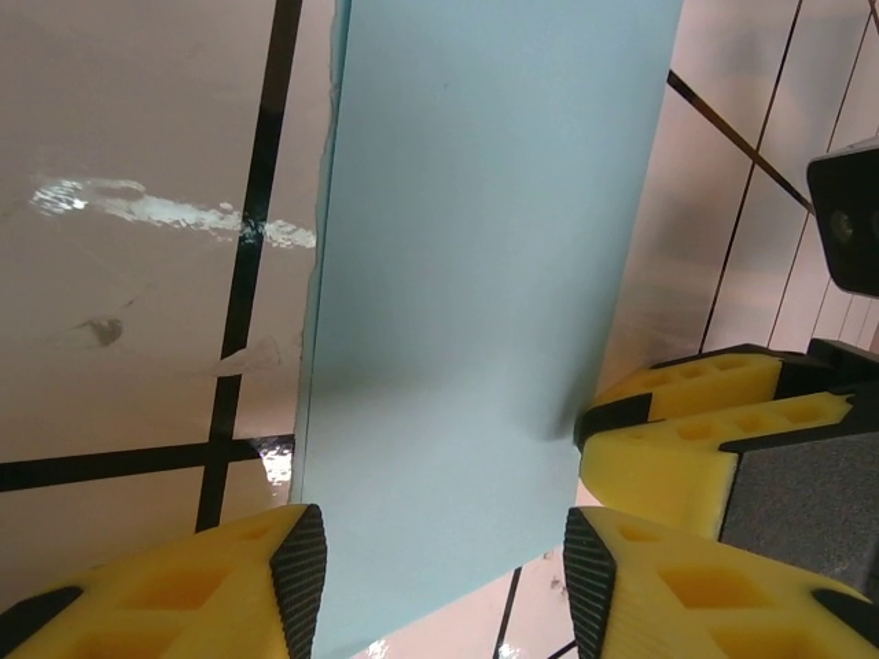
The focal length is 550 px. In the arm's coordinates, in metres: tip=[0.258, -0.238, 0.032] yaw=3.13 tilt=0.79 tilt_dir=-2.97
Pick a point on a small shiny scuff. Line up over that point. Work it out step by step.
Small shiny scuff: pixel (117, 198)
Where the gripper would land: (360, 473)
Offset right in the image ≈ -0.035 m
Offset up in the image ≈ 0.057 m
Image right, in the arm's axes = (cos(yaw), sin(yaw)) = (cos(3.13), sin(3.13)) = (-1.000, 0.012)
Image up, in the arm's axes = (-sin(yaw), cos(yaw)) = (-0.012, -1.000)
Move = offset right * image right + offset up * image up = -0.035 * (-1.000, 0.012) + 0.057 * (-0.012, -1.000) = (0.034, -0.057) m
Goal = tip + move = (0.258, -0.238) + (0.034, -0.057) = (0.292, -0.295) m
Length of the move = sqrt(0.034^2 + (-0.057)^2) = 0.066 m
Already lined up (within 0.02 m)? 0.066 >= 0.02, so no
